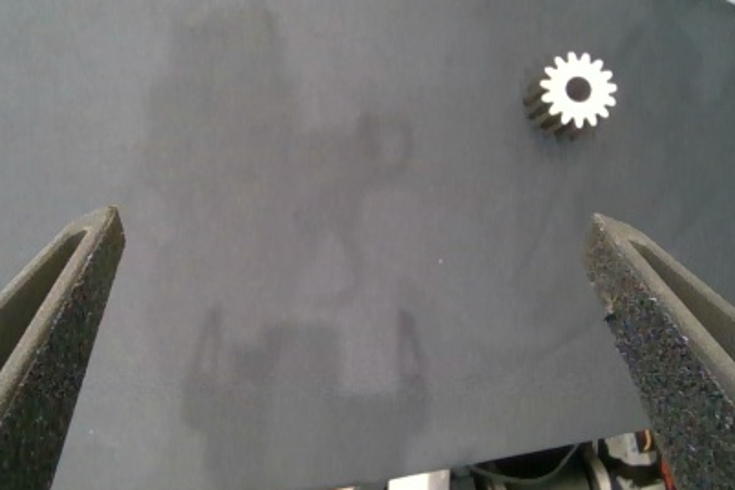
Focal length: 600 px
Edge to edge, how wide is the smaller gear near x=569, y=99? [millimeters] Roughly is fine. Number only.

46

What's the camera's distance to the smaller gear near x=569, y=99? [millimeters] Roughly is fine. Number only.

342

